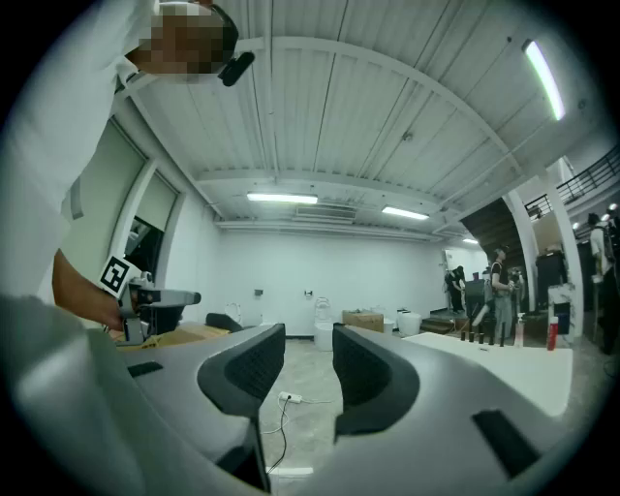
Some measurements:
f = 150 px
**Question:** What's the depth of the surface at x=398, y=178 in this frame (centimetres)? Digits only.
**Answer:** 214.0

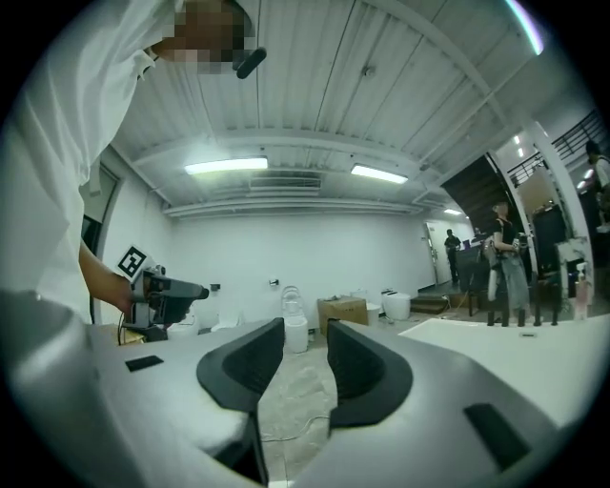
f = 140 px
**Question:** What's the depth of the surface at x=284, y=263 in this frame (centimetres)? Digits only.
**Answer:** 281.8

